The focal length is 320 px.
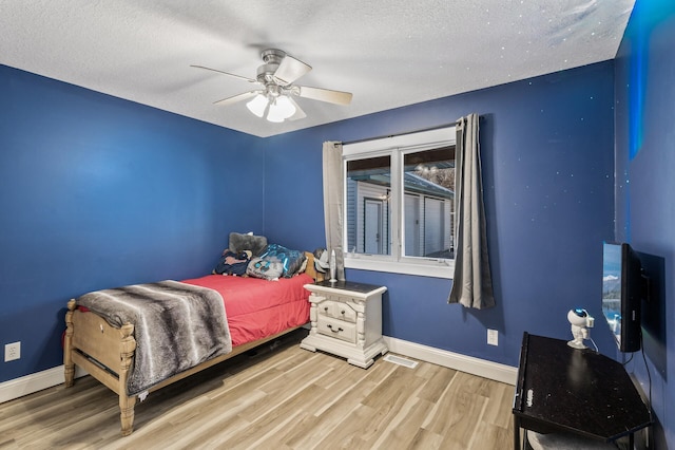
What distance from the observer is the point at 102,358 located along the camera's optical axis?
2.22 meters

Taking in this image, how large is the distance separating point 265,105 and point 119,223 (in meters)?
1.83

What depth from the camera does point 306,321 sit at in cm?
351

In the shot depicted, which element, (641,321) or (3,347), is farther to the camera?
(3,347)

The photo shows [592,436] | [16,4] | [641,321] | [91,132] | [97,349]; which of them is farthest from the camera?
[91,132]

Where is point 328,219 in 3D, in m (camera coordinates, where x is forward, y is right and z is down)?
(3.64, -0.10, -0.07)

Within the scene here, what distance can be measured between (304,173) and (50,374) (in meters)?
2.98

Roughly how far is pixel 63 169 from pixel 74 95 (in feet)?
2.10

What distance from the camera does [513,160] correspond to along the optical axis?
2.62 m

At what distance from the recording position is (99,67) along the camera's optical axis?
243 centimetres

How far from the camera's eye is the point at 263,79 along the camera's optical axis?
2.23 metres

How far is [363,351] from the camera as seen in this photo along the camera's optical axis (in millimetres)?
2975

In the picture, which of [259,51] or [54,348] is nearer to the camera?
[259,51]

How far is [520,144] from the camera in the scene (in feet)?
8.50

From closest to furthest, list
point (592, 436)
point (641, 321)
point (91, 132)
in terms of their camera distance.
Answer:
point (592, 436) → point (641, 321) → point (91, 132)

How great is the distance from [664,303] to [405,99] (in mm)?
2450

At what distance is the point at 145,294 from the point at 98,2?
6.42 feet

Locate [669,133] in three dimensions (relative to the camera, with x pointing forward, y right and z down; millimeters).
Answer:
(1187, 1221, -336)

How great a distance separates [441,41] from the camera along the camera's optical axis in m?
2.07

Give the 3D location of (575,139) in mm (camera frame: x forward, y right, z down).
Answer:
(2377, 1754, -626)

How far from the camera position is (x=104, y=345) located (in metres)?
2.20

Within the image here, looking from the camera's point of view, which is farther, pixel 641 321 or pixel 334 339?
pixel 334 339

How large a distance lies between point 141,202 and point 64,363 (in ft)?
4.85
